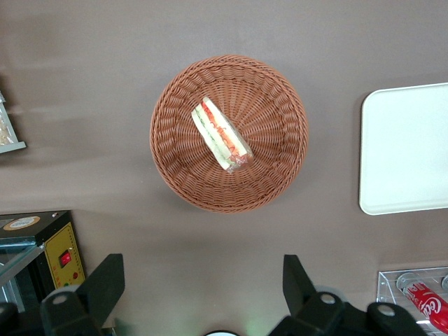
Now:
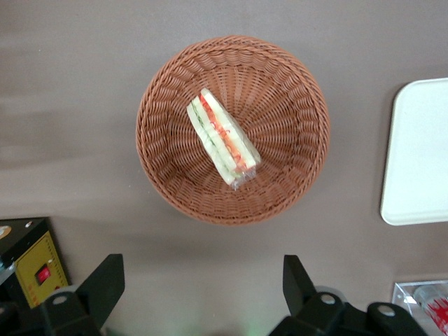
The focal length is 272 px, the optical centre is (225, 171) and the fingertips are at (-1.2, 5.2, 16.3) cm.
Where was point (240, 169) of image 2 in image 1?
[234, 156]
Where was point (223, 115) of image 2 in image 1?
[221, 116]
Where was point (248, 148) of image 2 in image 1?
[240, 141]
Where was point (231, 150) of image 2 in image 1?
[227, 143]
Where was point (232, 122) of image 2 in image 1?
[228, 122]
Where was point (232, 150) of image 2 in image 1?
[228, 142]
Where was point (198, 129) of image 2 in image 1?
[200, 129]
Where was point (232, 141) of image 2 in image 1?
[228, 136]
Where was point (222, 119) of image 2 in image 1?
[220, 119]
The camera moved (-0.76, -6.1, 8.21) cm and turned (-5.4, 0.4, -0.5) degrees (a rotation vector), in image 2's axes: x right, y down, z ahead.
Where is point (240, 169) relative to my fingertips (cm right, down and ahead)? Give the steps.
Same point in image 1: (234, 156)
Lens distortion: small
Corrected for the turn = (234, 156) rotated by (5.4, -0.4, 0.5) degrees = (232, 130)
Parallax in y = 130 − 169 = -39 px
Pixels from centre = 130 − 171 = -41 px
Depth = (focal length × move down − pixels from centre × move ahead) ÷ parallax = (272 × (-6.1) − (-41) × 8.21) ÷ (-39) = (-1659.2 − (-336.61)) ÷ (-39) = -1322.59 ÷ (-39) = 33.9 cm
Right of the camera = (x − centre x) × depth ÷ focal length = (240 − 225) × 33.9 ÷ 272 = 1.9 cm
Down from the camera = (y − centre y) × depth ÷ focal length = (169 − 171) × 33.9 ÷ 272 = -0.2 cm
From the fingertips = (right, down, depth) − fingertips = (1.9, -0.2, 33.9) − (-1.2, 5.2, 16.3) = (3.1, -5.4, 17.6) cm
Would the fingertips close on that exact spot? no
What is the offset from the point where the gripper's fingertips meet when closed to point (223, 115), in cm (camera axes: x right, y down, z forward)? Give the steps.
Same point in image 1: (221, 116)
Lens distortion: small
Corrected for the turn = (221, 116) rotated by (5.4, -0.4, 0.5) degrees = (220, 89)
Parallax in y = 89 − 115 = -26 px
Pixels from centre = 89 − 171 = -82 px
Depth = (focal length × move down − pixels from centre × move ahead) ÷ parallax = (272 × (-6.1) − (-82) × 8.21) ÷ (-26) = (-1659.2 − (-673.22)) ÷ (-26) = -985.98 ÷ (-26) = 37.9 cm
Right of the camera = (x − centre x) × depth ÷ focal length = (223 − 225) × 37.9 ÷ 272 = -0.3 cm
Down from the camera = (y − centre y) × depth ÷ focal length = (115 − 171) × 37.9 ÷ 272 = -7.8 cm
From the fingertips = (right, down, depth) − fingertips = (-0.3, -7.8, 37.9) − (-1.2, 5.2, 16.3) = (0.9, -13.0, 21.6) cm
Would the fingertips close on that exact spot? no
